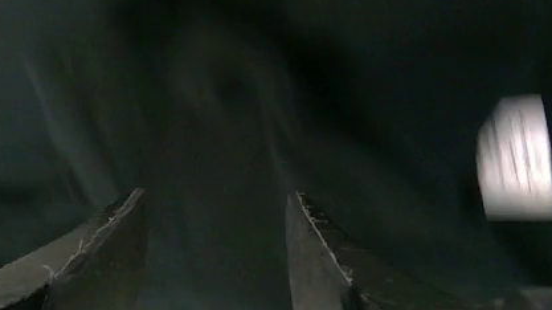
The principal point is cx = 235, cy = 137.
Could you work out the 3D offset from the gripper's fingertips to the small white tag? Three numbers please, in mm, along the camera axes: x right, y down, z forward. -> 101, -12, 27
